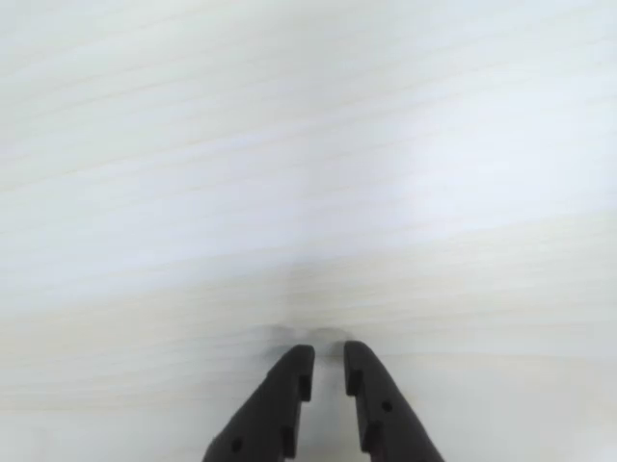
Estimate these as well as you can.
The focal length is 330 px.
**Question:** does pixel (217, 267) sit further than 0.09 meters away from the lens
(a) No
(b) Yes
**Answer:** b

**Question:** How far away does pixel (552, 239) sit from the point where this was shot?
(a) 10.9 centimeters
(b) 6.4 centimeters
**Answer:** a

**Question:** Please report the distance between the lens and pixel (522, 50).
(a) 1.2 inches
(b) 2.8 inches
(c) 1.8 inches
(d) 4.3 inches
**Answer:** d

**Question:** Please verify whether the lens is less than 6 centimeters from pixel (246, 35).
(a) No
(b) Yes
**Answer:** a

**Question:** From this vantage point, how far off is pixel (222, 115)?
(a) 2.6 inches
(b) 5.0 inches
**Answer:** b

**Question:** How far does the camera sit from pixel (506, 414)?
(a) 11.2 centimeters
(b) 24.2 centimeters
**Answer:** a

